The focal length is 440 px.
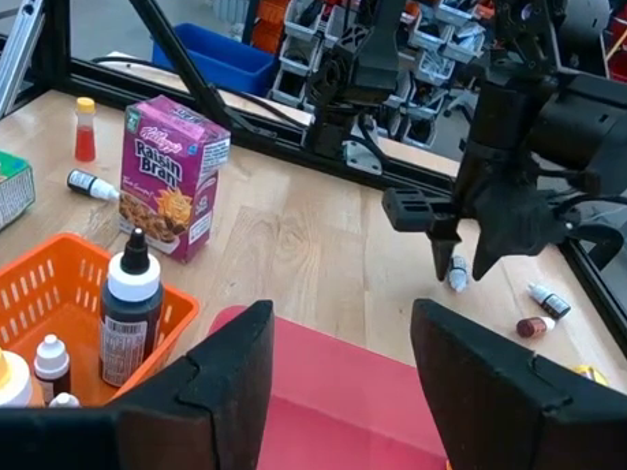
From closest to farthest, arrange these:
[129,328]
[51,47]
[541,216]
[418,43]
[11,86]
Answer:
[129,328] → [541,216] → [11,86] → [51,47] → [418,43]

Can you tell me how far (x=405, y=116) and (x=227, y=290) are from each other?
2024 millimetres

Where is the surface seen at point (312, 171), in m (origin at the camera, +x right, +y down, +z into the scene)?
(-0.002, -0.085, 0.597)

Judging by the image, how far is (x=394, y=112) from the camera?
2219 mm

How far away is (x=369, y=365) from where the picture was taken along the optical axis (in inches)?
11.35

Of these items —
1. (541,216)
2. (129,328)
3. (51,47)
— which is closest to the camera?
(129,328)

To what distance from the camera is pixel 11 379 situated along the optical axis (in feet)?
0.561

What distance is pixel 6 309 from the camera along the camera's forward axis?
0.884 ft

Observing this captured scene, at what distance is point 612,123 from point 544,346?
0.242 meters

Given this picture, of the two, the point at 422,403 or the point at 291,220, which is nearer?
the point at 422,403

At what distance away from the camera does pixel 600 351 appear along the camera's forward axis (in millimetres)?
476

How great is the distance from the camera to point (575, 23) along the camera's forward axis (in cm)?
33.4

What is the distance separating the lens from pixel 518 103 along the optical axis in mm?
357

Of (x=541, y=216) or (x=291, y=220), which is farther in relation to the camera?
(x=291, y=220)

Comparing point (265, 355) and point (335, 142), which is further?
point (335, 142)

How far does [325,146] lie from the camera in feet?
1.925

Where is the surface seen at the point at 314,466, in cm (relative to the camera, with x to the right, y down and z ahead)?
(0.1, 15.1, 28.4)

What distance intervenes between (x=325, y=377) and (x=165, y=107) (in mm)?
240

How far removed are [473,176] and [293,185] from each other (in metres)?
0.228

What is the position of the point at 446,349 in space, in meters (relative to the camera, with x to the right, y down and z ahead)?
(0.026, 0.022, 0.086)

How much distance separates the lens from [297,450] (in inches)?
11.41

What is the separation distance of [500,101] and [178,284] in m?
0.306

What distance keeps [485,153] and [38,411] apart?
39.8cm
